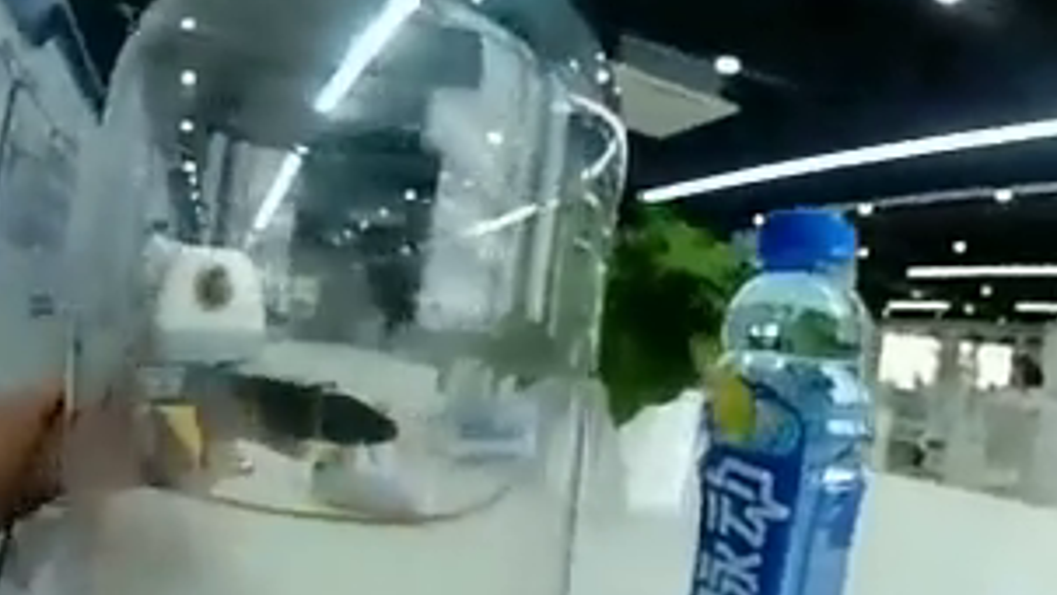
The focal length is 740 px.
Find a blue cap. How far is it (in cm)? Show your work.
Position in the image: (803, 243)
Edge pixels: (757, 241), (855, 241)
Size in pixels = 855 − 757 = 98 px
Actual size ≈ 4.0 cm
Depth = focal length × actual size ÷ size in pixels = 740 × 4.0 ÷ 98 = 30.2 cm
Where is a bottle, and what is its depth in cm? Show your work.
Position in the image: (785, 393)
Edge pixels: (703, 459), (863, 477)
Size in pixels = √((863 − 703)² + (477 − 459)²) = 161 px
Actual size ≈ 6.3 cm
Depth = focal length × actual size ÷ size in pixels = 740 × 6.3 ÷ 161 = 29.0 cm
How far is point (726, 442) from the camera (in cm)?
27.9
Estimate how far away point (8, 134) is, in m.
2.618
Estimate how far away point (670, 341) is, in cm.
71.0
